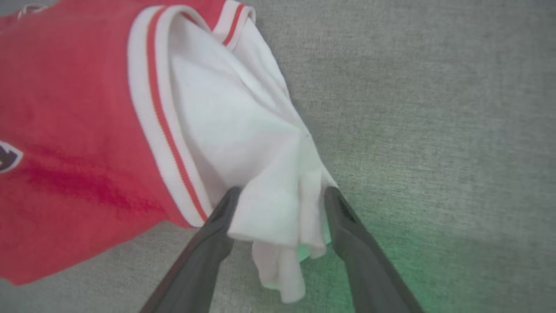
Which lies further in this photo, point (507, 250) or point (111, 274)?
point (111, 274)

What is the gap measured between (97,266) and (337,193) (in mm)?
153

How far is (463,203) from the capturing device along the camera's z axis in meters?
0.09

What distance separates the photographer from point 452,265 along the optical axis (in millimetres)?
89

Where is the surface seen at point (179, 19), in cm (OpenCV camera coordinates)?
(-4.0, -5.6, 8.6)

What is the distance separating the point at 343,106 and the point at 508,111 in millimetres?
76

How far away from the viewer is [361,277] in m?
0.07

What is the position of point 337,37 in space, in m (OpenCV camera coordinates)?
(0.034, -0.066, 0.118)

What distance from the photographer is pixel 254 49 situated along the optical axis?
0.11 metres

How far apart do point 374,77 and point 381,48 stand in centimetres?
1.7

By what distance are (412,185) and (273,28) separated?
11.4cm

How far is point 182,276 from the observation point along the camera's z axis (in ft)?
0.20

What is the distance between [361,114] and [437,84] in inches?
1.57

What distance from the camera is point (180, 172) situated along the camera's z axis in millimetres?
81

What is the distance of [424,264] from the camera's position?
0.09 m

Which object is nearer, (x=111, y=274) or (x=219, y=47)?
(x=219, y=47)

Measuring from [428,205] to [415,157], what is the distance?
2.2 cm

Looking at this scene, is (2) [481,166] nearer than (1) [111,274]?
Yes

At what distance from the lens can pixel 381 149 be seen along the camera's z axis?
102 millimetres

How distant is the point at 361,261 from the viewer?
6.8cm

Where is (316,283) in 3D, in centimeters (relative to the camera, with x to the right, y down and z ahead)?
(1.8, 6.0, 10.0)
